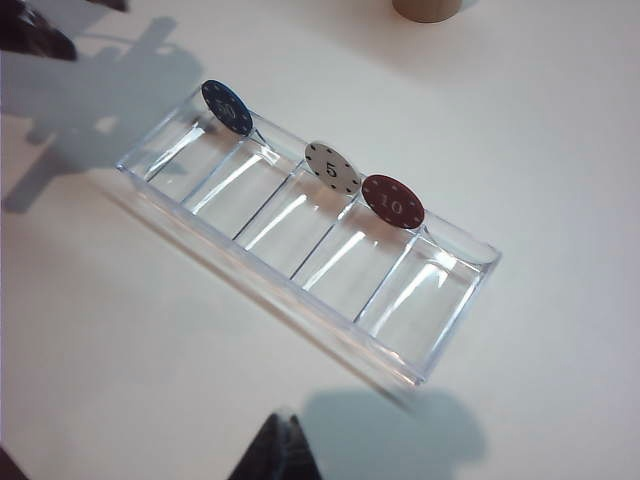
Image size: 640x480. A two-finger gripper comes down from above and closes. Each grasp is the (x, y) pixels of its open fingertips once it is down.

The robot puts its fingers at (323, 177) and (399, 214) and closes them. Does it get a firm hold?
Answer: No

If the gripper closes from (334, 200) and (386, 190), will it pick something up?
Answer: No

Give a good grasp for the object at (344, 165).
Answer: [[295, 165], [431, 228]]

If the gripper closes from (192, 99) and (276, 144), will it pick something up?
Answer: Yes

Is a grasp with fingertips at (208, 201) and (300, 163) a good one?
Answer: No

